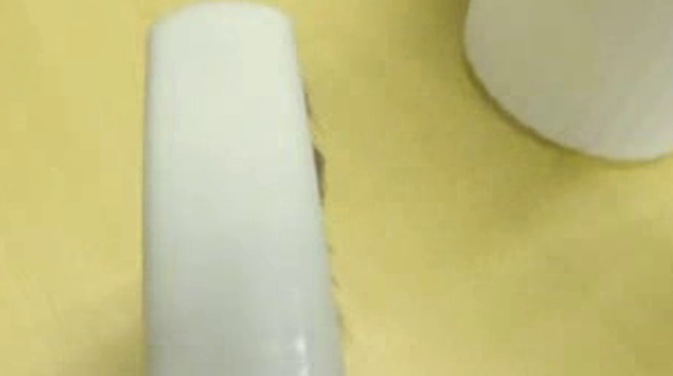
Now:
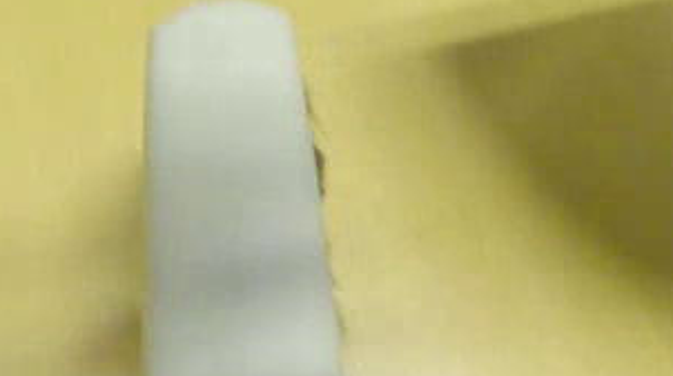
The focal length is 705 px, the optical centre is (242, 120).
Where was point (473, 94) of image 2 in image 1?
hidden
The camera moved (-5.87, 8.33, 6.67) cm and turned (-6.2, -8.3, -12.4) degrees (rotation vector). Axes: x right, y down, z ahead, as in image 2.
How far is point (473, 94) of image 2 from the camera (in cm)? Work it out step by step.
Match in image 1: hidden, so can't triangulate
Depth by eye ≈ 28.6 cm
